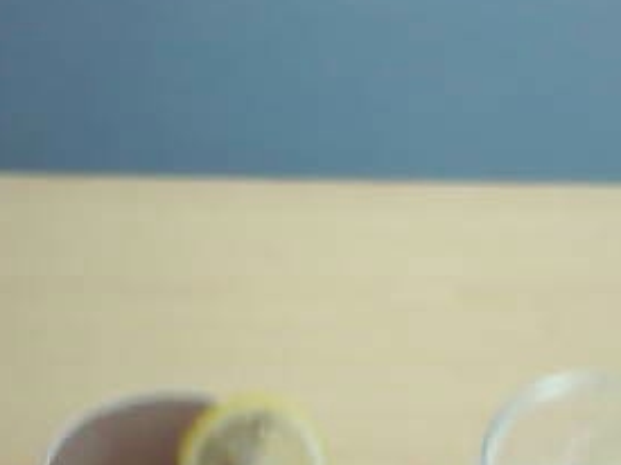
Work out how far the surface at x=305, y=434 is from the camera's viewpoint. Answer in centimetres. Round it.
Maybe 36cm.
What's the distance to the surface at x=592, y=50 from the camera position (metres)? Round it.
1.81m or so.
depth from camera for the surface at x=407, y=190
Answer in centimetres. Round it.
About 81cm from the camera.
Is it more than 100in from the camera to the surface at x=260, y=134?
no
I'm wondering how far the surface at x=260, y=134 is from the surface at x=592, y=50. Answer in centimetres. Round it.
Around 61cm.
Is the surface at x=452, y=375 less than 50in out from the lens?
yes
